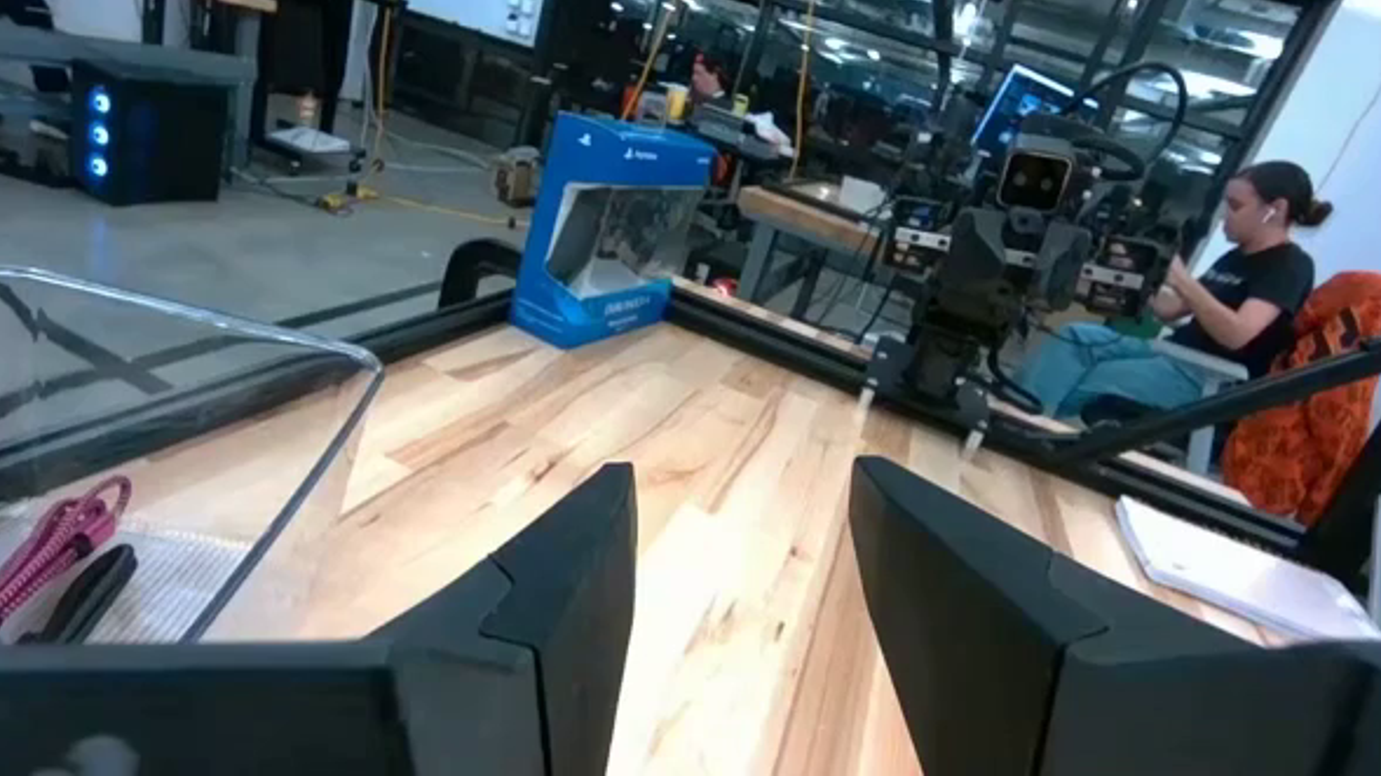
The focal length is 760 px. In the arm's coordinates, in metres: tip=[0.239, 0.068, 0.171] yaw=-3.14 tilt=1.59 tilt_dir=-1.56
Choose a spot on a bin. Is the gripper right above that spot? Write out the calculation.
Bin: pixel (268, 423)
Spot straight below the gripper: below the image
Error right in the image ≈ -0.175 m
Error up in the image ≈ 0.246 m
Image right, in the arm's axes = (cos(yaw), sin(yaw)) = (cos(-3.14), sin(-3.14)) = (-1.000, -0.002)
Image up, in the arm's axes = (-sin(yaw), cos(yaw)) = (0.002, -1.000)
Move = error right · image right + error up · image up = -0.175 · (-1.000, -0.002) + 0.246 · (0.002, -1.000) = (0.175, -0.246) m
Goal = tip + move = (0.239, 0.068) + (0.175, -0.246) = (0.414, -0.178) m
Distance to move = √(0.175² + (-0.246)²) = 0.302 m
Lined up (within 0.02 m)? 0.302 ≥ 0.02, so no
